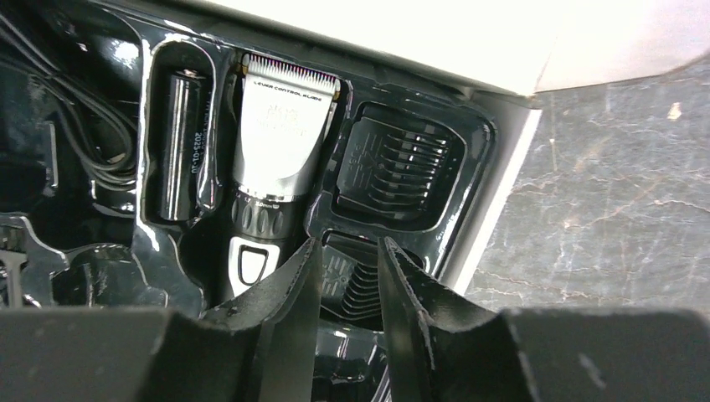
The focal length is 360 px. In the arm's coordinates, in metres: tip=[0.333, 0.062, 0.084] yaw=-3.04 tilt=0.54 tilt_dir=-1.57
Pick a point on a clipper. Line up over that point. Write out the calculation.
Clipper: pixel (291, 92)
Spot straight below the gripper: (348, 223)
Gap right in the picture ~ -0.024 m
Gap up in the picture ~ 0.059 m
Picture right, in the arm's axes = (cos(yaw), sin(yaw)) = (cos(-3.04), sin(-3.04)) = (-0.995, -0.101)
Picture up, in the arm's axes = (-sin(yaw), cos(yaw)) = (0.101, -0.995)
Move = gap right * picture right + gap up * picture up = -0.024 * (-0.995, -0.101) + 0.059 * (0.101, -0.995) = (0.030, -0.056) m
New position = tip + move = (0.333, 0.062) + (0.030, -0.056) = (0.363, 0.006) m
Length of the move = sqrt(0.030**2 + (-0.056)**2) = 0.064 m
Already lined up (within 0.02 m)? 0.064 >= 0.02, so no
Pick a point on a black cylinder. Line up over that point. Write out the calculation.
Black cylinder: pixel (183, 150)
Spot straight below the gripper: (348, 223)
Gap right in the picture ~ -0.071 m
Gap up in the picture ~ 0.036 m
Picture right, in the arm's axes = (cos(yaw), sin(yaw)) = (cos(-3.04), sin(-3.04)) = (-0.995, -0.101)
Picture up, in the arm's axes = (-sin(yaw), cos(yaw)) = (0.101, -0.995)
Move = gap right * picture right + gap up * picture up = -0.071 * (-0.995, -0.101) + 0.036 * (0.101, -0.995) = (0.074, -0.029) m
New position = tip + move = (0.333, 0.062) + (0.074, -0.029) = (0.407, 0.033) m
Length of the move = sqrt(0.074**2 + (-0.029)**2) = 0.079 m
Already lined up (within 0.02 m)? 0.079 >= 0.02, so no
